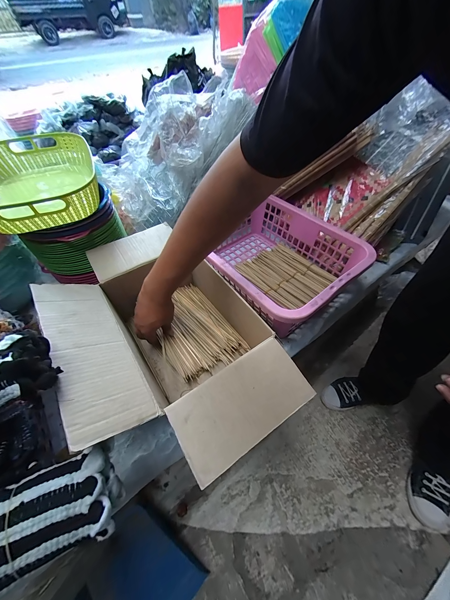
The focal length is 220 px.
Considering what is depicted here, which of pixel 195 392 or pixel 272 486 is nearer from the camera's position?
pixel 195 392

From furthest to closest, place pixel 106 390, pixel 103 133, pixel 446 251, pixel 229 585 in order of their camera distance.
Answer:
pixel 103 133 → pixel 229 585 → pixel 446 251 → pixel 106 390

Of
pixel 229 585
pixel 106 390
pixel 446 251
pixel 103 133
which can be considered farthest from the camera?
pixel 103 133

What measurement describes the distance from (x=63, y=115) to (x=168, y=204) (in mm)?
482

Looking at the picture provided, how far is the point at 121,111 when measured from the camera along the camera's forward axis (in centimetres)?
79.5

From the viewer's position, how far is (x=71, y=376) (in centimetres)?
29.2

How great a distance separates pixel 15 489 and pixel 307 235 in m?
0.716

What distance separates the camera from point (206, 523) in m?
0.658

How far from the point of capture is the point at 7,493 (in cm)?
23.4

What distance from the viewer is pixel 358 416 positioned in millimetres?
791

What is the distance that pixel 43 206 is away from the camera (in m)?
0.396

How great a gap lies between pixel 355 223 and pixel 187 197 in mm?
468

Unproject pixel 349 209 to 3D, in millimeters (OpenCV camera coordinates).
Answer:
(338, -246, 608)

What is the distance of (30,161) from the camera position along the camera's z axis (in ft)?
1.825

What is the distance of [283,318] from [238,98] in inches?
22.48

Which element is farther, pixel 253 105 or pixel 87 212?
pixel 253 105

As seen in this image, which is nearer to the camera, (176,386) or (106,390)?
(106,390)

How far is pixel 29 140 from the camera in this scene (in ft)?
1.698

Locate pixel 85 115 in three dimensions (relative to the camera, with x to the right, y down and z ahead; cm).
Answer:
(-46.9, -62.1, 75.3)

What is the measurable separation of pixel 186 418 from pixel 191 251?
0.239m

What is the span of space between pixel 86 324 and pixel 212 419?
0.251 metres

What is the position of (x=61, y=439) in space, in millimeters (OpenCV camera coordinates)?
(-300, 256, 410)

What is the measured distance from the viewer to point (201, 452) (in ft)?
0.936
